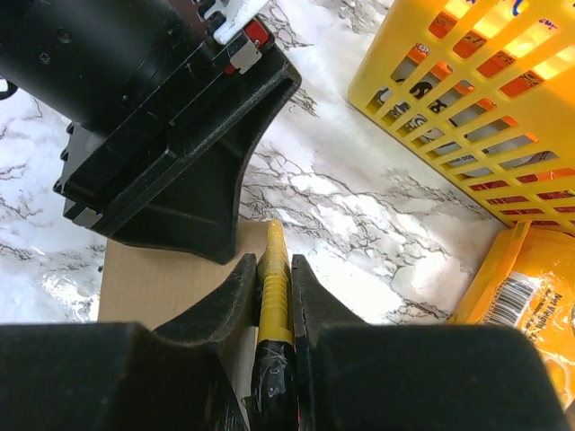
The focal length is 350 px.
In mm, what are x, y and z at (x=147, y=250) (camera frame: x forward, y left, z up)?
(195, 79, -18)

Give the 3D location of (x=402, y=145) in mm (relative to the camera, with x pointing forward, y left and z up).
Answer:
(287, -91, 59)

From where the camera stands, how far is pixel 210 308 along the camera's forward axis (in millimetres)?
91

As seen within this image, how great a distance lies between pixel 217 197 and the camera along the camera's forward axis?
16.6 cm

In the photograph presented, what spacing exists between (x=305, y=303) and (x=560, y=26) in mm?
134

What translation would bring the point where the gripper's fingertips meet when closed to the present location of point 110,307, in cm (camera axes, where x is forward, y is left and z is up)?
(4.0, 9.0, -2.9)

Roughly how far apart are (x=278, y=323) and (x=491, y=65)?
15.0 centimetres

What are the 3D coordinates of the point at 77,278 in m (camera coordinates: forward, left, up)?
(0.234, 0.142, -0.041)

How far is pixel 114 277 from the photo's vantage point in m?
0.190

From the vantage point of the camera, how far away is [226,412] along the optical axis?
70 mm

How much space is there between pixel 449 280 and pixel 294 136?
6.71 inches

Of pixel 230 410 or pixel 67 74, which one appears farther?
pixel 67 74

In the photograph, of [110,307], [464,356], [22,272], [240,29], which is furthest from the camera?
[22,272]

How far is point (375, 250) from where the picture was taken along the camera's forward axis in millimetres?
275

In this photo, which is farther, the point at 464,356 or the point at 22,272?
the point at 22,272

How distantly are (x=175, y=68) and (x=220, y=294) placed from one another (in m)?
0.069

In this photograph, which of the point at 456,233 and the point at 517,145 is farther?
the point at 456,233

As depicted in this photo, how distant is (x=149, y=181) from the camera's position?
12.8 centimetres

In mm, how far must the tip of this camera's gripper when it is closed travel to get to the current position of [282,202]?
120

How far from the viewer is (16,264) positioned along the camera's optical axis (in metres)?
0.228

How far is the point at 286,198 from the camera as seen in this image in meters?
0.265

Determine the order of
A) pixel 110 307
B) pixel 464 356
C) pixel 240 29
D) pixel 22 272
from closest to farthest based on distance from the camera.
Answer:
pixel 464 356 → pixel 240 29 → pixel 110 307 → pixel 22 272

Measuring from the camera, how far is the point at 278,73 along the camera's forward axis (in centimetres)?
11.9

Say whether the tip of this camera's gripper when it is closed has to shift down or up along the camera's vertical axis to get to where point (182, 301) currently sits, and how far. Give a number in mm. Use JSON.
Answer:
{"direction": "down", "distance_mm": 27}

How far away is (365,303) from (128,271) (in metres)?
0.170

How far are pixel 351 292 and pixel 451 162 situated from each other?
0.395 ft

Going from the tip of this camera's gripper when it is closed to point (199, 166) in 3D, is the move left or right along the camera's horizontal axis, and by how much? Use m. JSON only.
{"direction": "left", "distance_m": 0.032}
